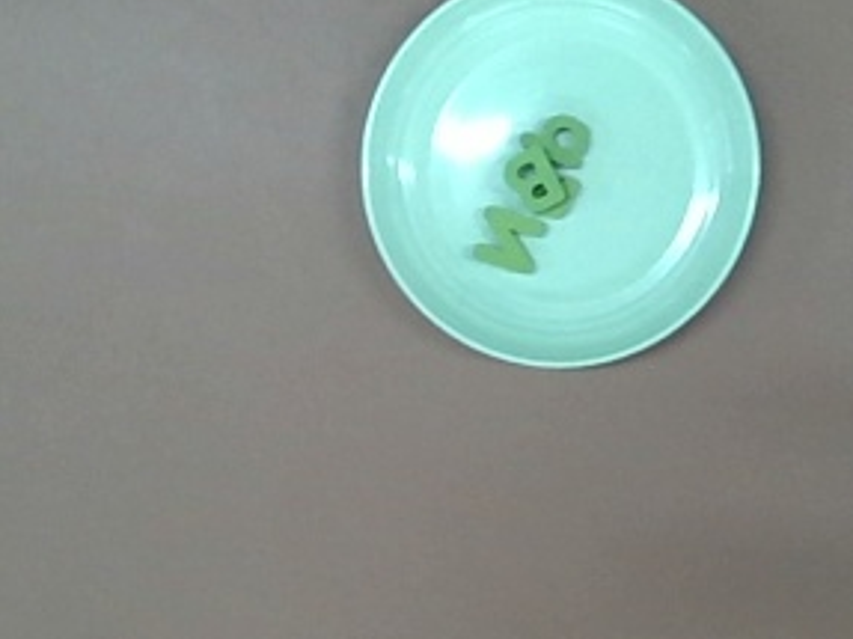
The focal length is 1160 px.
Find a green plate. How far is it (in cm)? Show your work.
Position in the image: (682, 78)
Edges: (361, 166), (762, 166)
Size in pixels = 762 − 361 = 401 px
Physical size ≈ 20.2 cm
Depth = focal length × physical size / size in pixels = 1160 × 20.2 / 401 = 58.4 cm
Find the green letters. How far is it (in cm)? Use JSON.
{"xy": [533, 197], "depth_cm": 59.1}
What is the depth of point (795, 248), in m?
0.60
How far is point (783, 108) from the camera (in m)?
0.59
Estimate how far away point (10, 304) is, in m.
0.63
